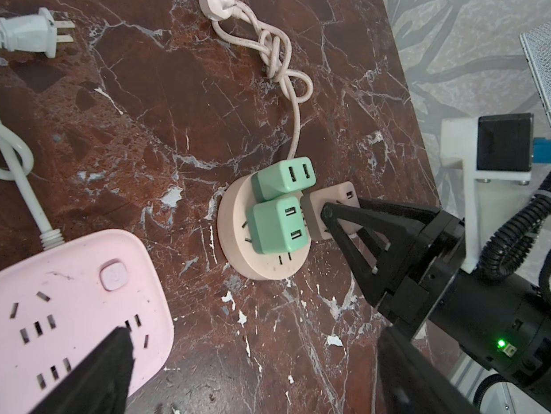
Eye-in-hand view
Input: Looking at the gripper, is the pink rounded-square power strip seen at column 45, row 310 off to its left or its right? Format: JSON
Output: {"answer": "left"}
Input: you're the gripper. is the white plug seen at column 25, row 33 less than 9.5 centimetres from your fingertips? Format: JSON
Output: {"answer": false}
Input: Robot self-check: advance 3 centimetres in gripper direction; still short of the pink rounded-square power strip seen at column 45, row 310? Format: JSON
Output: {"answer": true}
